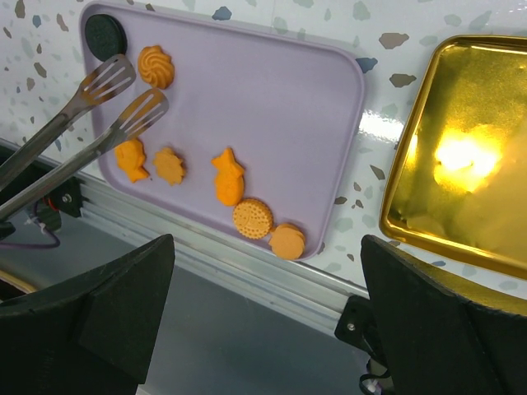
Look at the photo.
**To close the horizontal gap between the orange swirl and the gripper by moving only the orange swirl, should it be shifted right or left?
(A) right (B) left**
A

**Which way should a virtual pan shift the view, right or left, so that the orange swirl drifts toward the centre?
(A) right (B) left**
B

